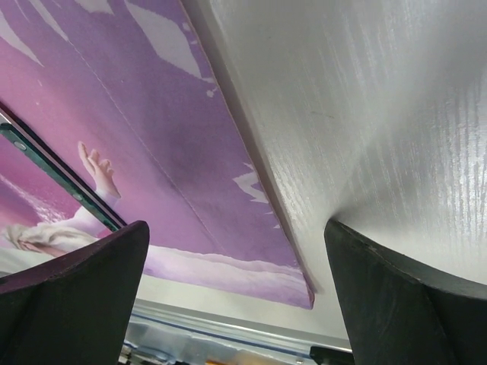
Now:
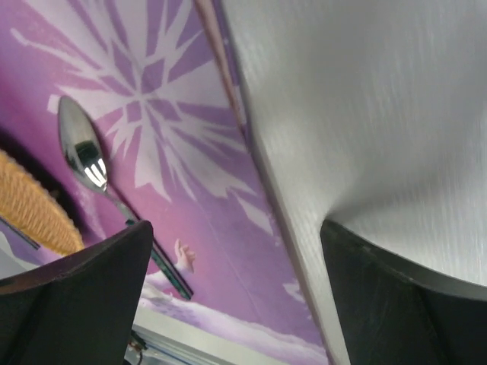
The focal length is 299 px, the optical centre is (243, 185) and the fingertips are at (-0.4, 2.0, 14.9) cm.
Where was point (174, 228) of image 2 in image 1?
[69, 123]
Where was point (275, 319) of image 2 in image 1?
[235, 242]
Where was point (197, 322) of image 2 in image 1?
[148, 270]
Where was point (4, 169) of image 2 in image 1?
out of view
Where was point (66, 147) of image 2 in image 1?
out of view
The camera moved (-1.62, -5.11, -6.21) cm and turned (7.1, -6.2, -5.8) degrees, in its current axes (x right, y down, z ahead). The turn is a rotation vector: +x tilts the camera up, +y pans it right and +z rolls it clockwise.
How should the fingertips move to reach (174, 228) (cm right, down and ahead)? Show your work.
Same point in image 1: (69, 123)
Lens distortion: small
Corrected for the turn = (69, 123) rotated by (-7.1, 6.2, 5.8) degrees = (118, 149)
Parallax in y = 149 - 228 = -79 px
Pixels from centre = 149 - 185 = -36 px
Depth = (focal length × move down - pixels from centre × move ahead) / parallax = (299 × (-5.11) - (-36) × (-6.21)) / (-79) = (-1527.89 - 223.56) / (-79) = -1751.45 / (-79) = 22.2 cm
Right of the camera = (x - centre x) × depth / focal length = (174 - 243) × 22.2 / 299 = -5.1 cm
Down from the camera = (y - centre y) × depth / focal length = (228 - 185) × 22.2 / 299 = 3.2 cm
From the fingertips = (right, down, depth) - fingertips = (-5.1, 3.2, 22.2) - (-0.4, 2.0, 14.9) = (-4.7, 1.2, 7.3) cm
Would the fingertips close on that exact spot? no
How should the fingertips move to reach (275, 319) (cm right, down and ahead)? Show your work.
Same point in image 1: (235, 242)
Lens distortion: small
Corrected for the turn = (235, 242) rotated by (-7.1, 6.2, 5.8) degrees = (260, 282)
Parallax in y = 282 - 319 = -37 px
Pixels from centre = 282 - 185 = 97 px
Depth = (focal length × move down - pixels from centre × move ahead) / parallax = (299 × (-5.11) - 97 × (-6.21)) / (-37) = (-1527.89 - (-602.37)) / (-37) = -925.52 / (-37) = 25.0 cm
Right of the camera ≈ 2.7 cm
Down from the camera ≈ 11.4 cm
From the fingertips = (right, down, depth) - fingertips = (2.7, 11.4, 25.0) - (-0.4, 2.0, 14.9) = (3.1, 9.4, 10.1) cm
Would the fingertips close on that exact spot? no
